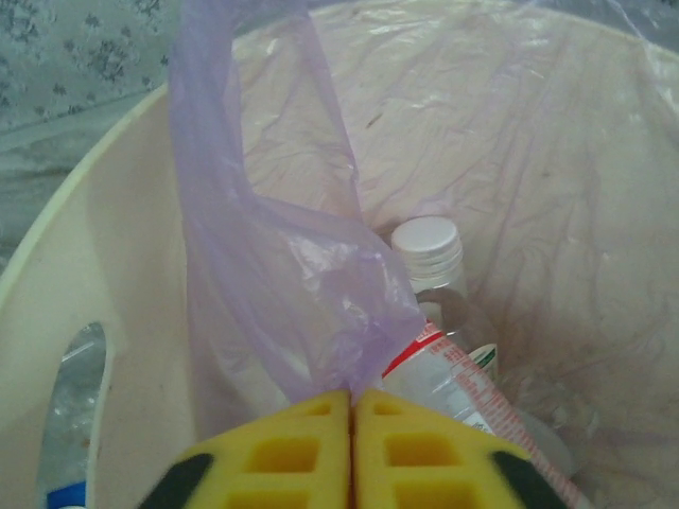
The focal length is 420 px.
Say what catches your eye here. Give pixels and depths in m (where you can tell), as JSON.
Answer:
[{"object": "red-and-white label", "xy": [455, 371]}, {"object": "white cap", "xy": [430, 256], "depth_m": 0.231}, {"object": "translucent pink-purple plastic bag", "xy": [266, 266]}]

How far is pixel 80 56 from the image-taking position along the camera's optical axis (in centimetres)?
42.5

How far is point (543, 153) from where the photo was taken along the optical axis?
0.202 metres

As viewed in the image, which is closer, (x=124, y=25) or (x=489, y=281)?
(x=489, y=281)

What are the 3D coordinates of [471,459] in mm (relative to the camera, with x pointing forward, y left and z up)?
(61, -19, -30)

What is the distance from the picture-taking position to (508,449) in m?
0.064

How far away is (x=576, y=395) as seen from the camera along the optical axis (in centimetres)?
24.4

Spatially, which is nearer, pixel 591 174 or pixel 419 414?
pixel 419 414

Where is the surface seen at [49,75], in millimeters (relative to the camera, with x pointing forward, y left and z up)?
(424, 305, 185)

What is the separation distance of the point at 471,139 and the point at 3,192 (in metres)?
0.438

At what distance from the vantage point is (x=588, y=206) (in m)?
0.208

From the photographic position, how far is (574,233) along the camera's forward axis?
219mm

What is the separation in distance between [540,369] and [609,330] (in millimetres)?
52

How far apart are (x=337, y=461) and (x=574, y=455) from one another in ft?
0.750

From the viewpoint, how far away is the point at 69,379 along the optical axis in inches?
13.36

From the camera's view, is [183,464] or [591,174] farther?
[591,174]

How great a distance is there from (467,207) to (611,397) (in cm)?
13.2

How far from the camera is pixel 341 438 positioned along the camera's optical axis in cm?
6.8
